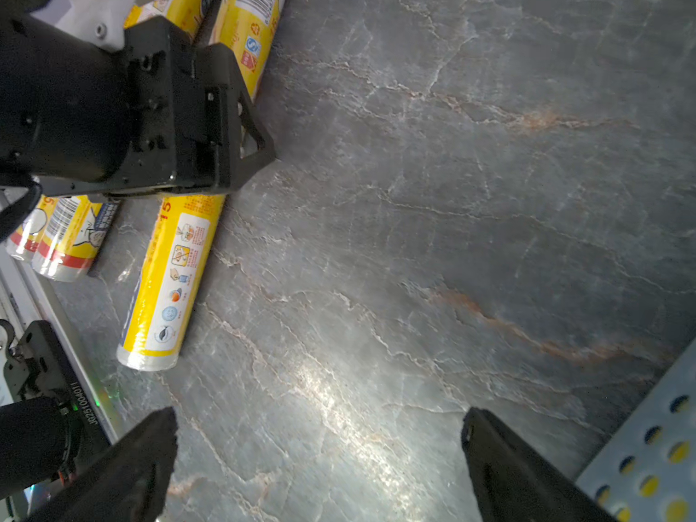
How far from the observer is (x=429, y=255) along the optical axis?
184mm

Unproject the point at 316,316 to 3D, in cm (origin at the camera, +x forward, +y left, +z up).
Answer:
(19.8, 2.1, -3.3)

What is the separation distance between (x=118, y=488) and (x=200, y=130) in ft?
0.409

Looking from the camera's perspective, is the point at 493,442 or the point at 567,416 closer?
the point at 493,442

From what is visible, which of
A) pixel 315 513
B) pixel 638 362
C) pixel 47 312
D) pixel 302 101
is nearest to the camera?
pixel 638 362

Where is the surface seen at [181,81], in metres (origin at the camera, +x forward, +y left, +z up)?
(0.121, 0.070, 0.070)

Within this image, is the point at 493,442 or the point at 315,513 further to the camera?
the point at 315,513

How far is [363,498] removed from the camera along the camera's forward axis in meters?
0.180

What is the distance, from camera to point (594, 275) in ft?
0.535

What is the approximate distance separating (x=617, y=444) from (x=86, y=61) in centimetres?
25.9

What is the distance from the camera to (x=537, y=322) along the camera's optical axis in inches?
6.57

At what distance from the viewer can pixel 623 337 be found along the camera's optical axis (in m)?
0.158

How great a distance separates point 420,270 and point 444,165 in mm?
59

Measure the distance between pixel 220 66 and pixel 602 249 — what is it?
0.199 metres

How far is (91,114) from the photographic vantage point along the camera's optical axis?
10.5 cm

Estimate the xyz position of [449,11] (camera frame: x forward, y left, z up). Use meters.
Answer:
(0.197, -0.061, 0.143)

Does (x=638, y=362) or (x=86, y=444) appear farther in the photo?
(x=86, y=444)

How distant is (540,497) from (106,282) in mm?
316

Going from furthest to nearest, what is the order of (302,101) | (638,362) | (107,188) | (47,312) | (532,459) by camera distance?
(47,312) > (302,101) > (638,362) > (107,188) > (532,459)

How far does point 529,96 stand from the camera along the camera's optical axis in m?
0.180

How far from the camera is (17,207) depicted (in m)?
0.107

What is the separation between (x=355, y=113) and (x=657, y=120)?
5.95 inches

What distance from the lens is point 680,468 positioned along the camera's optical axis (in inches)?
4.64
